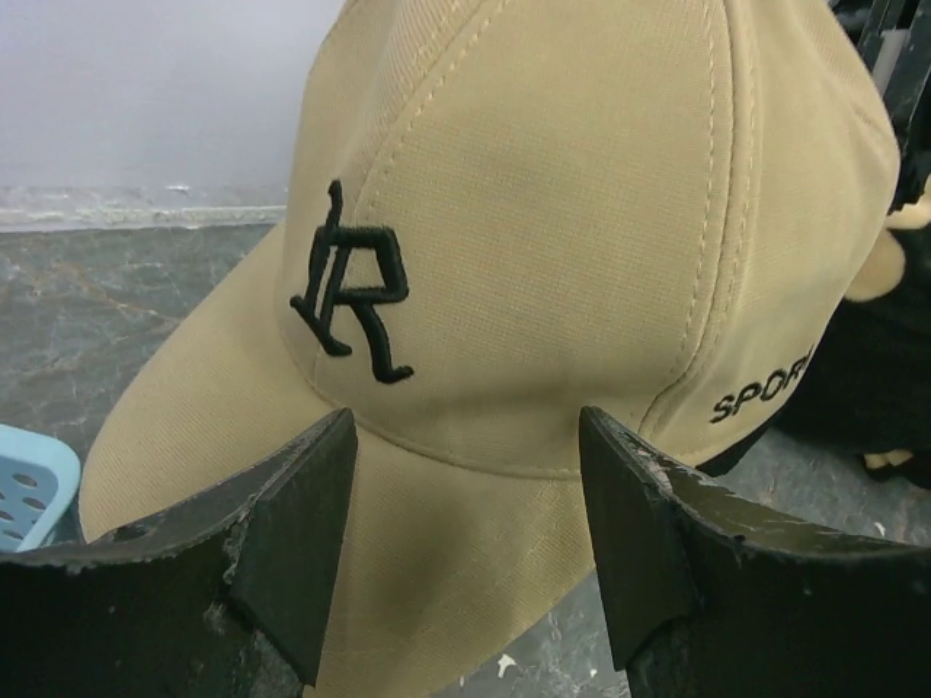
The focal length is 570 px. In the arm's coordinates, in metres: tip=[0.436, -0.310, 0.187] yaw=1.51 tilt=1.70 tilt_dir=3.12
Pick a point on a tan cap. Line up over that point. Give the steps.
Tan cap: pixel (613, 204)
Where the gripper would land: (465, 421)
Error right in the picture ≈ 0.012 m
Error up in the picture ≈ 0.007 m
Picture right, in the arm's axes = (cos(yaw), sin(yaw)) = (cos(1.51), sin(1.51)) = (0.061, 0.998)
Picture up, in the arm's axes = (-sin(yaw), cos(yaw)) = (-0.998, 0.061)
Move = error right × picture right + error up × picture up = 0.012 × (0.061, 0.998) + 0.007 × (-0.998, 0.061) = (-0.006, 0.012) m
Goal = tip + move = (0.436, -0.310) + (-0.006, 0.012) = (0.430, -0.298) m
Distance to move = √((-0.006)² + 0.012²) = 0.013 m
Already lined up (within 0.02 m)? 0.013 < 0.02, so yes
